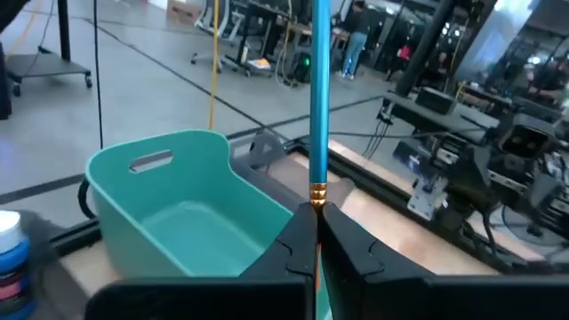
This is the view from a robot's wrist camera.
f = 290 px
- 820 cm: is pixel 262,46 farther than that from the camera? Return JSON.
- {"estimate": false}
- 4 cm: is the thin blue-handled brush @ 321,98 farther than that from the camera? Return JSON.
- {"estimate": true}
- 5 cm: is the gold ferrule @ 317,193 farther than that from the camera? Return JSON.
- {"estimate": true}
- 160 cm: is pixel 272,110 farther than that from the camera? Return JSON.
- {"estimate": true}
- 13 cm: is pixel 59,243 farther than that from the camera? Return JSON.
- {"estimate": true}
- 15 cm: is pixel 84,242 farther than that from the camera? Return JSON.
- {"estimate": true}
